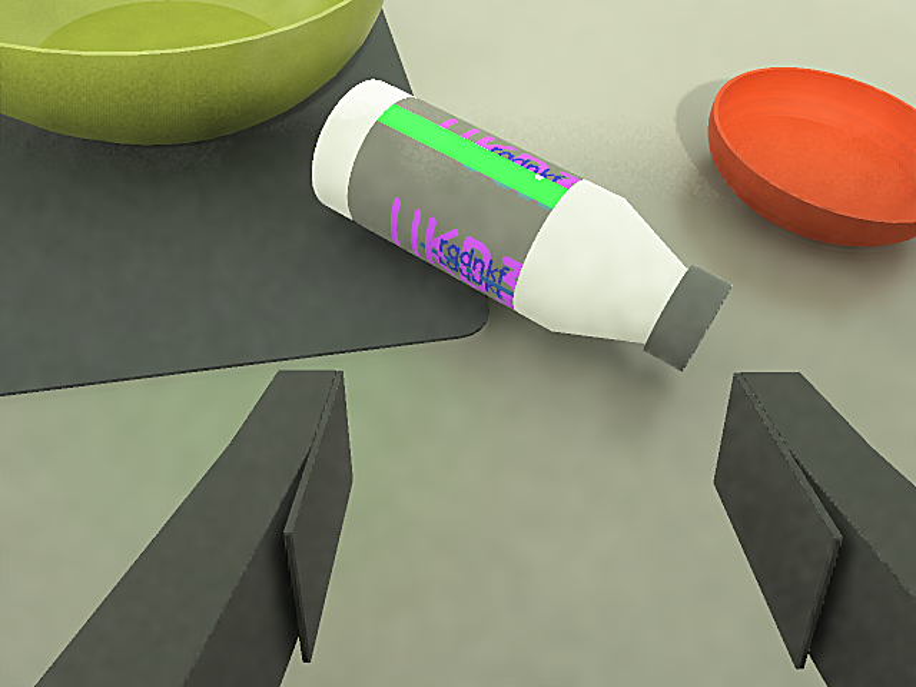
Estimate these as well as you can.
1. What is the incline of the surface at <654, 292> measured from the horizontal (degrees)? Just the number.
43
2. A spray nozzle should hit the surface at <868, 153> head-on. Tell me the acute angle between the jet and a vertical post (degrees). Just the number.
0
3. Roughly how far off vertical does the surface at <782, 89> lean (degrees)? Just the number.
17
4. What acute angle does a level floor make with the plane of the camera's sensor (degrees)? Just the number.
40
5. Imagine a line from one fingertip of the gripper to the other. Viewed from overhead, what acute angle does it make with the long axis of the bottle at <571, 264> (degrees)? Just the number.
33
